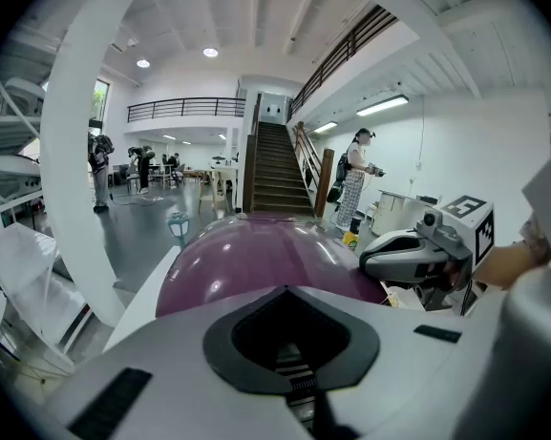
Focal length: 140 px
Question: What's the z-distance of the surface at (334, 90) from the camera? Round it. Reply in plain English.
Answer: The z-distance from the camera to the surface at (334, 90) is 2.0 m.

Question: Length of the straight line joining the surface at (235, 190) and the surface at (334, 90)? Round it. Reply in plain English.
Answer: Between the surface at (235, 190) and the surface at (334, 90), the distance is 2.6 m.

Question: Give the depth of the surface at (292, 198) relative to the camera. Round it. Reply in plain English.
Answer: From the viewpoint of this photo, the surface at (292, 198) is 3.0 m away.

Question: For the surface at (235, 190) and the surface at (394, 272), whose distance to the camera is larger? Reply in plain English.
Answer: Comparing the surface at (235, 190) with the surface at (394, 272), the object at greater depth is the surface at (235, 190).

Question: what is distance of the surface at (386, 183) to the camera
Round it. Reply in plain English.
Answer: The camera sees the surface at (386, 183) at a depth of 2.4 m.

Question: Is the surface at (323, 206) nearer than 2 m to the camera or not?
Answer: No

